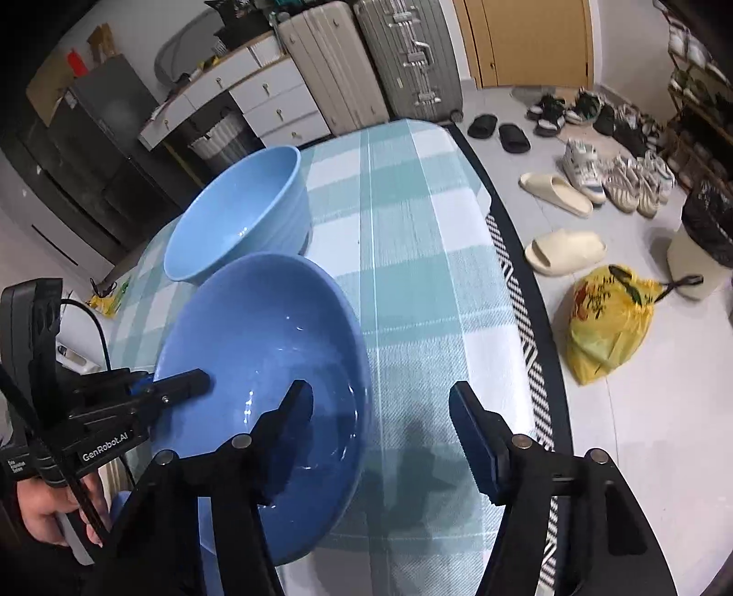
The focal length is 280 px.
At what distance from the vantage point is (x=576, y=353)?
49.2 centimetres

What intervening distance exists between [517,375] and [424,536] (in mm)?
120

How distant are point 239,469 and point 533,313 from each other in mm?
699

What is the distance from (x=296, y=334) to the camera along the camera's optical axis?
0.188 meters

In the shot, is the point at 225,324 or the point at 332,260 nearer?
the point at 225,324

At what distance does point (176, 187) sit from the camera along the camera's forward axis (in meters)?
1.318

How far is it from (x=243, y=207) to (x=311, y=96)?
1119mm

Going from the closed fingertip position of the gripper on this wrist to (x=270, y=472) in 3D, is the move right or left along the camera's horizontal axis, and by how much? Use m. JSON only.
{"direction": "left", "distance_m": 0.033}

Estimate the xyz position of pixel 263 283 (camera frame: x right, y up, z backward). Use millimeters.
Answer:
(-75, 22, -172)

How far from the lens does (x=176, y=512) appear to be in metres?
0.046

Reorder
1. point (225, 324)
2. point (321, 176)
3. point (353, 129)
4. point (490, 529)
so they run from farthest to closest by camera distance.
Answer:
point (353, 129), point (321, 176), point (225, 324), point (490, 529)

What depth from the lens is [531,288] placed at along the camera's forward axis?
2.124 feet

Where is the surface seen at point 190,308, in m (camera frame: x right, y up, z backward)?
(-0.133, 0.006, -0.167)

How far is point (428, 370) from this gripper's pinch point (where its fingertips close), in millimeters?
64

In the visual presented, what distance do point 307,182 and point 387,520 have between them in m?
0.383

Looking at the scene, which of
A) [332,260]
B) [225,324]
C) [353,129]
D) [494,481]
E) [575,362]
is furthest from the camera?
[353,129]

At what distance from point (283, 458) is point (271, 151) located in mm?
286

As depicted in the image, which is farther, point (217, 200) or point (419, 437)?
point (217, 200)

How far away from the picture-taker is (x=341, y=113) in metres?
1.059

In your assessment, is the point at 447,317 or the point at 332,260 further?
the point at 332,260

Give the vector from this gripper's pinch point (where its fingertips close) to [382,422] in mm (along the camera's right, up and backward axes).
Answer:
(1, -33, -49)

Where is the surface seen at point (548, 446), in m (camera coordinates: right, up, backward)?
(0.364, -0.278, -0.480)

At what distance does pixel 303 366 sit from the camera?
0.189 meters

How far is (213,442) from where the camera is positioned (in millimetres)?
159

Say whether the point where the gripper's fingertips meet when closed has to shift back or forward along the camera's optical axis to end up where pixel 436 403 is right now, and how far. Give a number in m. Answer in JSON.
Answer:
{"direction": "forward", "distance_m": 0.044}

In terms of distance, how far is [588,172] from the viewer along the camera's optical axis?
2.127ft

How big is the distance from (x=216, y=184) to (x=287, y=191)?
0.152 metres
